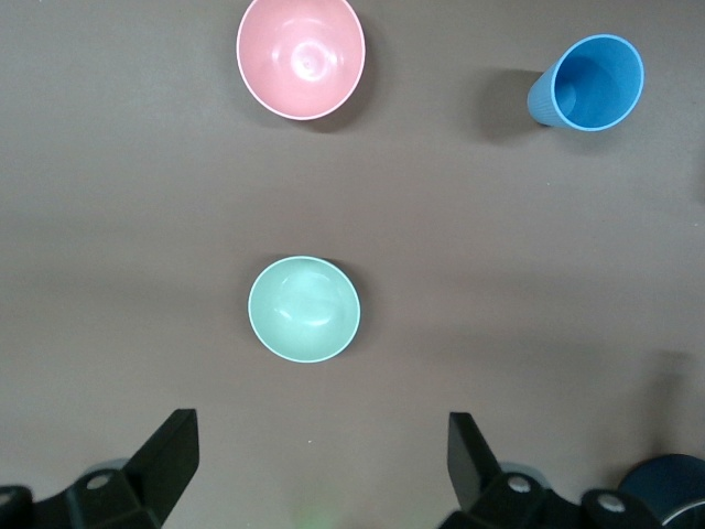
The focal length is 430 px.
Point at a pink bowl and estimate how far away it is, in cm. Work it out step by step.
Location: (300, 46)
Edges: (238, 60), (364, 60)
Apparent size = 364 - 238 = 126 px
Actual size: about 13.6 cm
Distance from the camera = focal length * actual size / apparent size = 430 * 13.6 / 126 = 46.4 cm
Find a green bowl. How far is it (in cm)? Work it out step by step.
Location: (304, 303)
Edges: (248, 309), (359, 309)
Apparent size = 359 - 248 = 111 px
Actual size: about 14.0 cm
Distance from the camera = focal length * actual size / apparent size = 430 * 14.0 / 111 = 54.2 cm
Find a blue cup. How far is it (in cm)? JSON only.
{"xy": [590, 88], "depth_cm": 46.0}
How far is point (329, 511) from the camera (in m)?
0.648
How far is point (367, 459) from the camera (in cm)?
62.2
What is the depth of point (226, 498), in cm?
65.2
